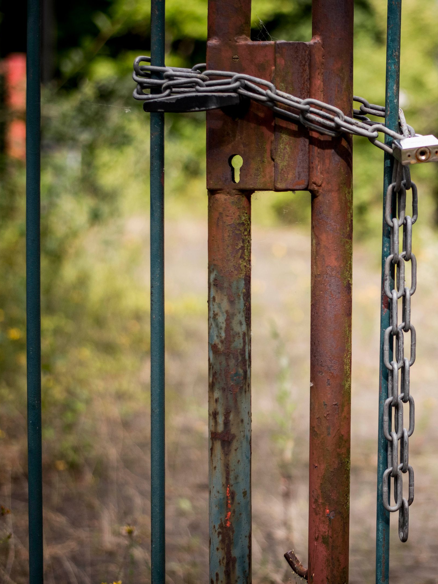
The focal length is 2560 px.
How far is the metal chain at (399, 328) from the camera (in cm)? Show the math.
Edges: (401, 163), (399, 535)
Real size ~ 33.9 cm
Size in the image = sqrt((401 - 399)**2 + (535 - 163)**2) = 372 px
Distance from the camera = focal length * real size / size in the image = 2560 * 33.9 / 372 = 233.3 cm
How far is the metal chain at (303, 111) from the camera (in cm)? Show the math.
Edges: (137, 83), (413, 131)
Real size ~ 25.2 cm
Size in the image = sqrt((413 - 137)**2 + (131 - 83)**2) = 280 px
Distance from the camera = focal length * real size / size in the image = 2560 * 25.2 / 280 = 230.4 cm
